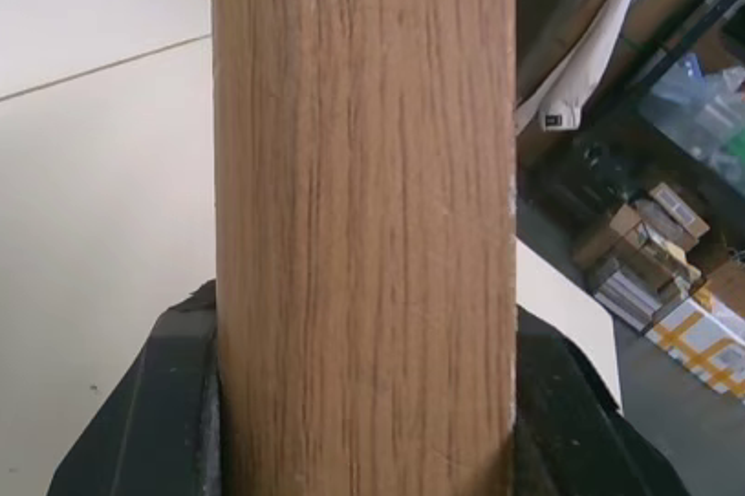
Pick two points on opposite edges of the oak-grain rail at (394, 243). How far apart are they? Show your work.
Actual span ~ 2.9 cm
Edges: (216, 243), (515, 243)
Span in pixels = 515 - 216 = 299 px
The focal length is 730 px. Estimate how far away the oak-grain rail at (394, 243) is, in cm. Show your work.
Distance from the camera = focal length * actual span / span in pixels = 730 * 2.9 / 299 = 7.1 cm
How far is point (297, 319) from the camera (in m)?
0.066
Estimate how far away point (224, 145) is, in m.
0.074
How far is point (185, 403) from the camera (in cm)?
6.9
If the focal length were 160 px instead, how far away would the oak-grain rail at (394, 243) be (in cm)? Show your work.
Distance from the camera = focal length * actual span / span in pixels = 160 * 2.9 / 299 = 1.6 cm
